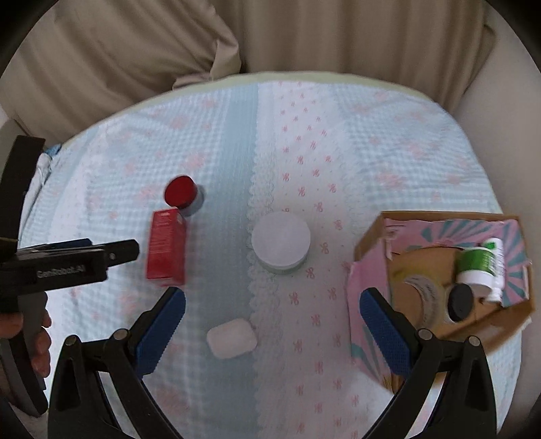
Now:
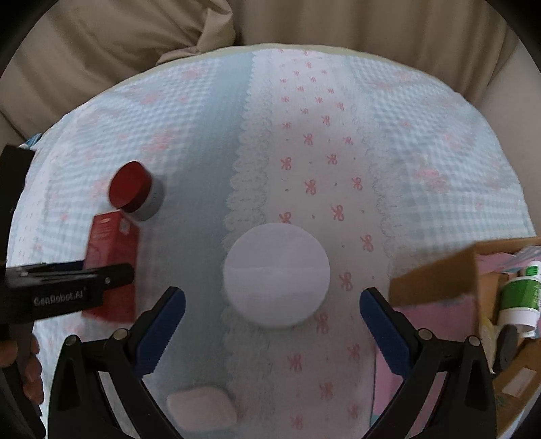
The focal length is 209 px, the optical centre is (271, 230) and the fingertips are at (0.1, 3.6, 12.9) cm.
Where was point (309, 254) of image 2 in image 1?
[300, 232]
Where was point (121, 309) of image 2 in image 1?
[178, 273]
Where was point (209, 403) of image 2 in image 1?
[237, 334]
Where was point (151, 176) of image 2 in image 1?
[196, 186]
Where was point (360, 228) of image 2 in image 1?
[334, 216]
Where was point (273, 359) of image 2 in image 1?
[280, 296]
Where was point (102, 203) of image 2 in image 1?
[155, 204]
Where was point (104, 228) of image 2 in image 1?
[164, 219]
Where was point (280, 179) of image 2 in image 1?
[282, 187]
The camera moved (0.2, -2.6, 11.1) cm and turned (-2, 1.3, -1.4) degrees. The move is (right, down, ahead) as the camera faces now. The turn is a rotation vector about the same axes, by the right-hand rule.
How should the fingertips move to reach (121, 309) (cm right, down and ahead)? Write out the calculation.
In image 1: (178, 273)
Lens distortion: too large to triangulate
Depth by eye ≈ 13.7 cm
Right of the camera ≈ -13.1 cm
Down from the camera ≈ 6.9 cm
From the fingertips = (right, down, depth) - fingertips = (-13.1, 6.9, 13.7) - (0.1, 3.6, 12.9) = (-13.2, 3.3, 0.8) cm
Between the fingers? no
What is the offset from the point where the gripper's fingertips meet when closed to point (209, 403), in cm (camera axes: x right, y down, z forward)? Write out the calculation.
In image 1: (237, 334)
Lens distortion: too large to triangulate
Depth by eye ≈ 11.3 cm
Right of the camera ≈ -4.8 cm
Down from the camera ≈ 13.3 cm
From the fingertips = (right, down, depth) - fingertips = (-4.8, 13.3, 11.3) - (0.1, 3.6, 12.9) = (-4.9, 9.7, -1.6) cm
Between the fingers? no
